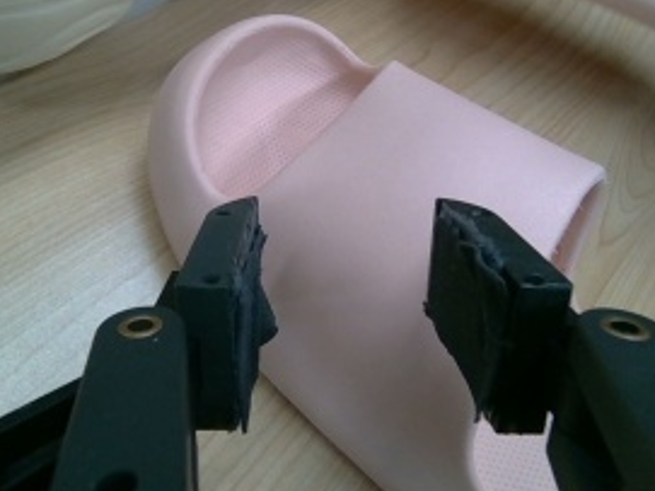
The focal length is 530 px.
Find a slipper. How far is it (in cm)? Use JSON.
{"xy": [296, 126], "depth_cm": 19.7}
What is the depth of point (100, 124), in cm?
19.3
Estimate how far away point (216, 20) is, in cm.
23.5
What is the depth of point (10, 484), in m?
0.060
